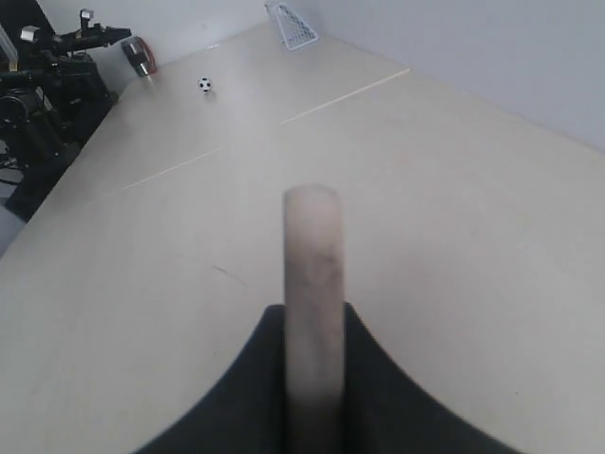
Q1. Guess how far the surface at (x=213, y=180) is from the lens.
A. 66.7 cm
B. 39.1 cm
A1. A

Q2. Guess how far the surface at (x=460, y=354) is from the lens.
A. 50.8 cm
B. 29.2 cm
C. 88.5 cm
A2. B

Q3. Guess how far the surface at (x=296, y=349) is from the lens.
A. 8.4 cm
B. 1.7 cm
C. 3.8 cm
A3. A

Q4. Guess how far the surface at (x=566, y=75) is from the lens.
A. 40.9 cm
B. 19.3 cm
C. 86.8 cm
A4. A

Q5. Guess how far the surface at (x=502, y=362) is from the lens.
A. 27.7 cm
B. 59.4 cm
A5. A

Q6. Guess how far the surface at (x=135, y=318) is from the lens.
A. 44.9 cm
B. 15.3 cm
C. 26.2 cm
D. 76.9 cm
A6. A

